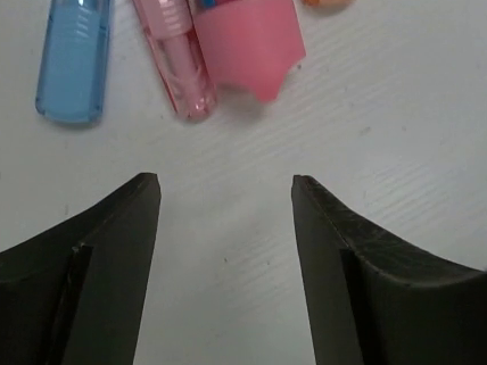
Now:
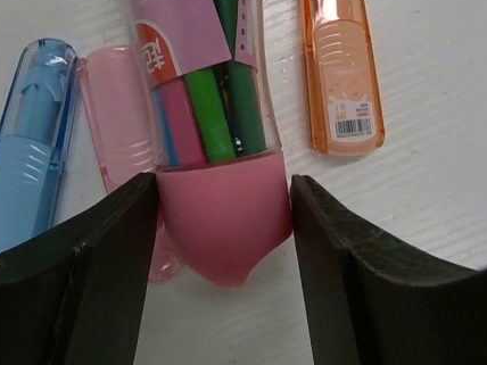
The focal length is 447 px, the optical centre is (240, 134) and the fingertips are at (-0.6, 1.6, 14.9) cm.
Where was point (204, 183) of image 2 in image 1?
[240, 11]
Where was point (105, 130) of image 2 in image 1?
out of view
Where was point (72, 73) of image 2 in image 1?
out of view
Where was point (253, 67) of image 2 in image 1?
out of view
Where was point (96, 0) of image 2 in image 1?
out of view
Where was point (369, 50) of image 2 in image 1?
out of view
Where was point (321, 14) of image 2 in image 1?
out of view
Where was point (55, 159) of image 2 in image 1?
[103, 23]
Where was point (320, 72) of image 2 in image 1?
out of view
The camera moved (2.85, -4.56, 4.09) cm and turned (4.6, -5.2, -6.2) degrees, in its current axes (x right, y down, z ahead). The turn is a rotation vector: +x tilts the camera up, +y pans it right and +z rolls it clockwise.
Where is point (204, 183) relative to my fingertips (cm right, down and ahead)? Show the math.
Match in image 1: (240, 11)
Lens distortion: small
Corrected for the turn = (240, 11) rotated by (-4.6, 5.2, 6.2) degrees = (291, 51)
Parallax in y = 51 − 183 = -132 px
Pixels from centre = 51 − 134 = -83 px
Depth = (focal length × move down − pixels from centre × move ahead) / parallax = (447 × (-4.56) − (-83) × 4.09) / (-132) = (-2038.32 − (-339.47)) / (-132) = -1698.85 / (-132) = 12.9 cm
Right of the camera = (x − centre x) × depth / focal length = (204 − 240) × 12.9 / 447 = -1.0 cm
Down from the camera = (y − centre y) × depth / focal length = (183 − 134) × 12.9 / 447 = 1.4 cm
From the fingertips = (right, down, depth) − fingertips = (-1.0, 1.4, 12.9) − (-0.6, 1.6, 14.9) = (-0.4, -0.2, -2.0) cm
Is that point where the fingertips would close? maybe
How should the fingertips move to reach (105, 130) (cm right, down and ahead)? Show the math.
Match in image 1: out of view, so can't triangulate
Depth by eye ≈ 15.3 cm
Right of the camera = (x − centre x) × depth / focal length = (105 − 240) × 15.3 / 447 = -4.6 cm
Down from the camera = (y − centre y) × depth / focal length = (130 − 134) × 15.3 / 447 = -0.1 cm
From the fingertips = (right, down, depth) − fingertips = (-4.6, -0.1, 15.3) − (-0.6, 1.6, 14.9) = (-4.0, -1.7, 0.4) cm
Is that point where the fingertips would close? no
